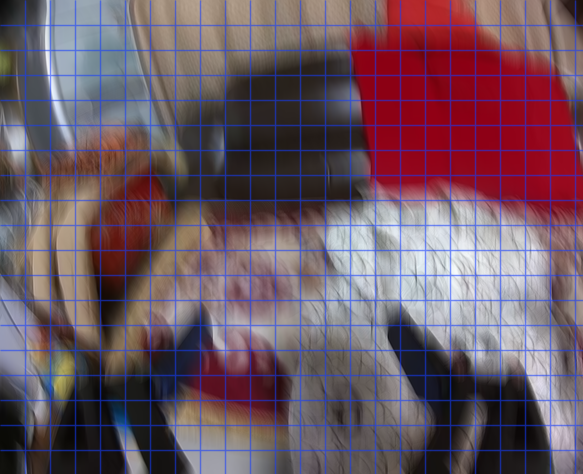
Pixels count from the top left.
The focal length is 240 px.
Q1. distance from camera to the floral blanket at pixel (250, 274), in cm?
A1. roughly 44.7 cm

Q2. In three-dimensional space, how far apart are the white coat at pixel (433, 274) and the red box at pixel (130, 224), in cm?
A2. roughly 61.3 cm

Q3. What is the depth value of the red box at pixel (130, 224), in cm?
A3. roughly 48.0 cm

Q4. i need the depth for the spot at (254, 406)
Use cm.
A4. roughly 26.3 cm

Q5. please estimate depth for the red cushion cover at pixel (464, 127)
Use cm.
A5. roughly 47.5 cm

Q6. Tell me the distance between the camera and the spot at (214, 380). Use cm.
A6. roughly 29.7 cm

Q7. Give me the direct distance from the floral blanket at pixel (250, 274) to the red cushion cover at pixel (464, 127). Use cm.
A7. roughly 66.3 cm

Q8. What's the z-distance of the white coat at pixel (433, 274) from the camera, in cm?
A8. roughly 26.8 cm

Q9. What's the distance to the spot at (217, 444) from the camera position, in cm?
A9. roughly 28.7 cm

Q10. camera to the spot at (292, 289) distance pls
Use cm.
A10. roughly 39.0 cm

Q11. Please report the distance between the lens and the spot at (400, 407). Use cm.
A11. roughly 19.7 cm

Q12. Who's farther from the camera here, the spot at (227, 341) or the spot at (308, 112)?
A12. the spot at (308, 112)

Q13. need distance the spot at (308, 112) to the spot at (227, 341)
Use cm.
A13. roughly 61.2 cm

